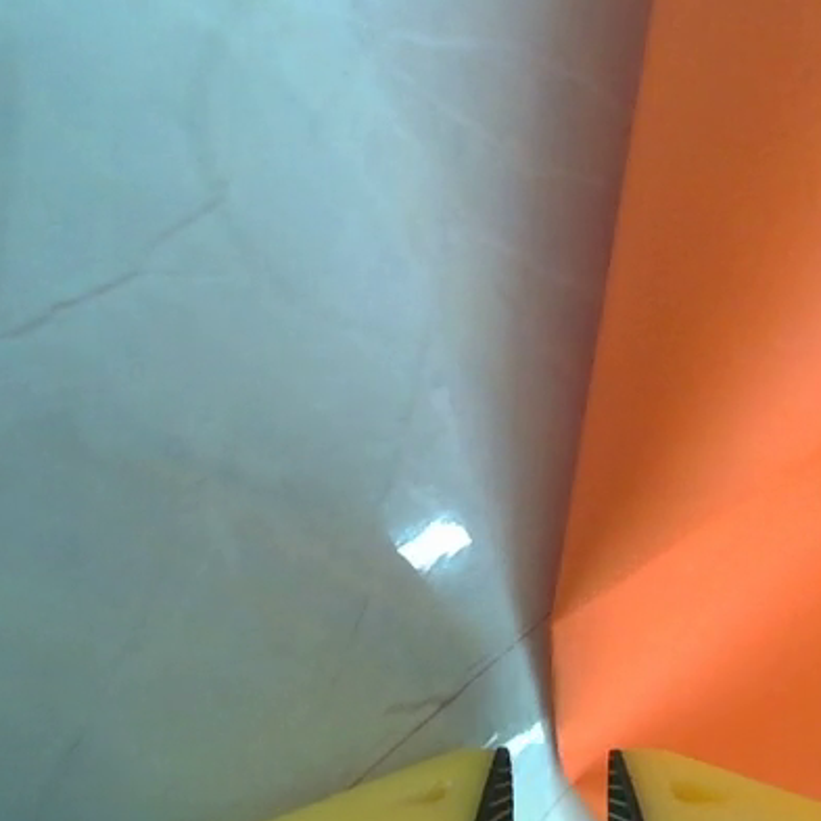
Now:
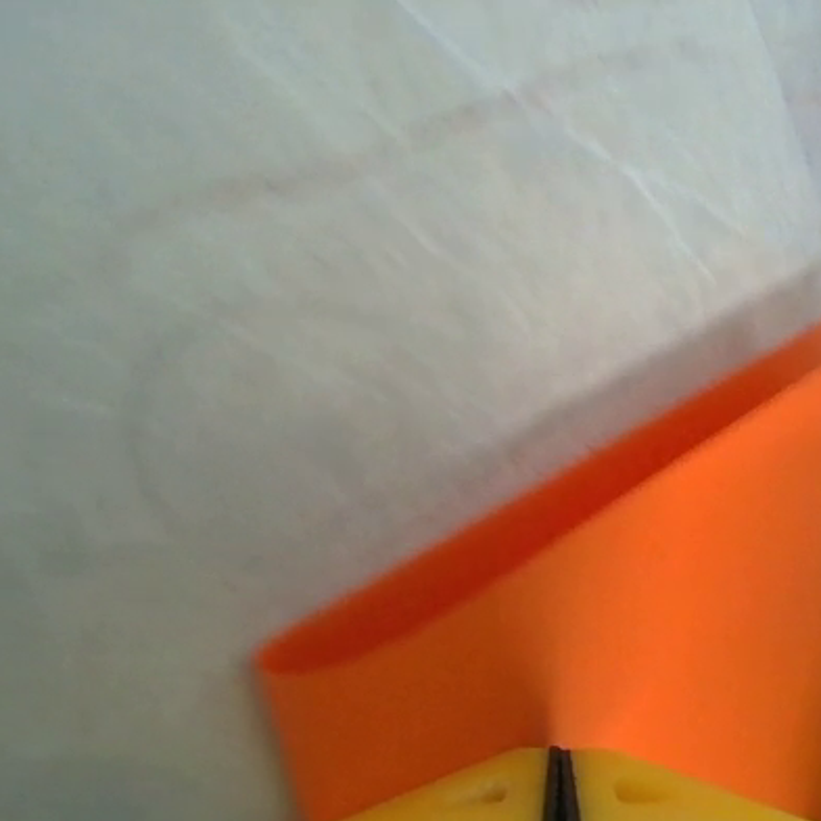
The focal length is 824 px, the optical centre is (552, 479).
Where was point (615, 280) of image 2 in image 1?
out of view
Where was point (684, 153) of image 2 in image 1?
out of view
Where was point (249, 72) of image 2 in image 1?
out of view
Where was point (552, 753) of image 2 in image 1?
on the gripper
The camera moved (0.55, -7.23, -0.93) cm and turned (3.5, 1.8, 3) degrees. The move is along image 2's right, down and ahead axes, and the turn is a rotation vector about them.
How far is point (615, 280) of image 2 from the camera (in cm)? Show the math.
Same point in image 1: out of view, so can't triangulate
Depth ≈ 8.9 cm
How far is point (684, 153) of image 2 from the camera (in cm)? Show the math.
Same point in image 1: out of view, so can't triangulate
Depth ≈ 9.3 cm
